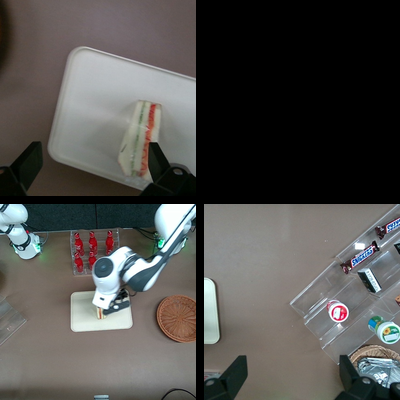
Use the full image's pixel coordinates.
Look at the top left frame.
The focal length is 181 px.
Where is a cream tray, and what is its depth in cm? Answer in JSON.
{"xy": [95, 93], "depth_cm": 38.4}
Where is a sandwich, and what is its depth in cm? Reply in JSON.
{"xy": [140, 141], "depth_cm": 32.3}
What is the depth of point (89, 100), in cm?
38.9
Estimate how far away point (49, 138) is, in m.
0.415
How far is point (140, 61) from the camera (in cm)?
36.3
